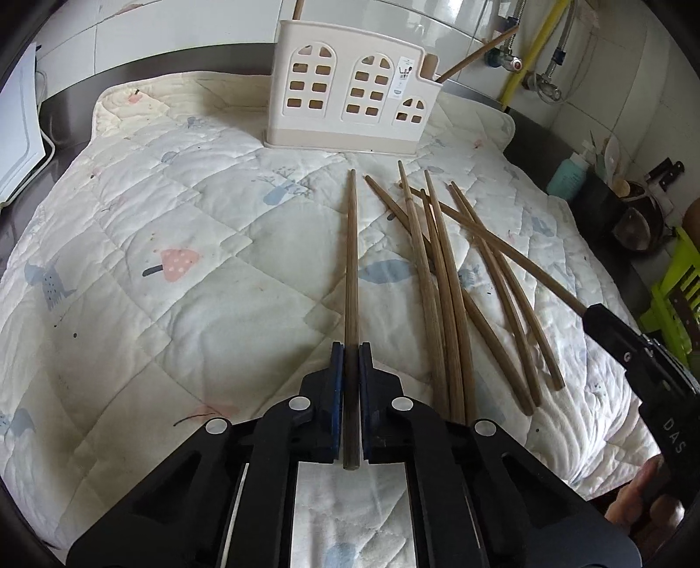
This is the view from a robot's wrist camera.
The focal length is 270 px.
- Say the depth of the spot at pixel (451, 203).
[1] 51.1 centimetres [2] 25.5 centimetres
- 2
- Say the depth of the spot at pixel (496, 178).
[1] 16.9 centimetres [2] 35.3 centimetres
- 2
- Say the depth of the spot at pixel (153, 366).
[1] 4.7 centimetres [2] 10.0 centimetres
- 2
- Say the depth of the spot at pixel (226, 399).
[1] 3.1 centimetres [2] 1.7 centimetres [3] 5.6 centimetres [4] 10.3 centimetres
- 4
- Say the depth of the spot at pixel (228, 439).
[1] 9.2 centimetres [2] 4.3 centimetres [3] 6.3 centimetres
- 3
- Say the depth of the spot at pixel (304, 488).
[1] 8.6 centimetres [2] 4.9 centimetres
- 1
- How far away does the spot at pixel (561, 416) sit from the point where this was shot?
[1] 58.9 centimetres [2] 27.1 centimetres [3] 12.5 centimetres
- 3
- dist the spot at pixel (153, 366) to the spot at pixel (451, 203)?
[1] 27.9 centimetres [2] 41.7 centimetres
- 1
